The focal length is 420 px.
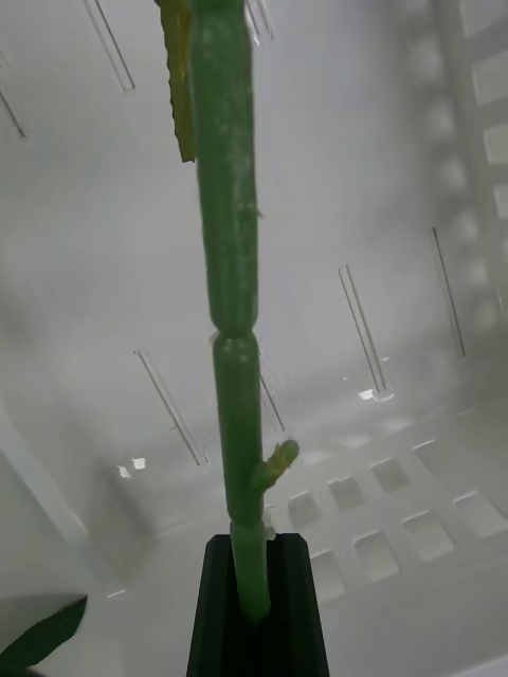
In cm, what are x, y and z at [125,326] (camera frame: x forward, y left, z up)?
(19.9, 5.9, 0.7)

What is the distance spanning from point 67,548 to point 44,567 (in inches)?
0.81

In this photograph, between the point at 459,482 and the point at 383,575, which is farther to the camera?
the point at 459,482

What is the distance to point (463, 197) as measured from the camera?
194 millimetres

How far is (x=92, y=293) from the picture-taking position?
193 millimetres

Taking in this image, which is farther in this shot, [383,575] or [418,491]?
[418,491]

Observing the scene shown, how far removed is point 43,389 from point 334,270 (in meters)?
0.15

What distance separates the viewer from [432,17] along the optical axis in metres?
0.17

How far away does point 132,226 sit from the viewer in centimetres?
18.6

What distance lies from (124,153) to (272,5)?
0.08m

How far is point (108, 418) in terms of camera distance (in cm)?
21.3

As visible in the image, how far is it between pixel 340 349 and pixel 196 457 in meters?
0.10

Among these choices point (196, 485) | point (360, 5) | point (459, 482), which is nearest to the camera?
point (360, 5)

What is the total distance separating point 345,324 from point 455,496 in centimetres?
9.7

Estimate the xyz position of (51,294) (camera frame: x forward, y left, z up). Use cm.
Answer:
(19.2, 9.1, 2.1)

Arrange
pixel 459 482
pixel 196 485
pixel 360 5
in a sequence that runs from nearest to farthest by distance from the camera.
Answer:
pixel 360 5
pixel 459 482
pixel 196 485

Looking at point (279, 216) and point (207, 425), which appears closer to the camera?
point (279, 216)

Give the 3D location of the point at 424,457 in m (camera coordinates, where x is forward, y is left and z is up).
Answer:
(0.216, -0.092, -0.061)

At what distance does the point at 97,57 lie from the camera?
0.542 ft

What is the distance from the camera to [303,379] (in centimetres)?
21.7

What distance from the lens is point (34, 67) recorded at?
0.538 ft

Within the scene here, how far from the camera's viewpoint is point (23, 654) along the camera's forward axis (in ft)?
0.87

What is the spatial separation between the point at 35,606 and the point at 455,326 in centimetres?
30.5
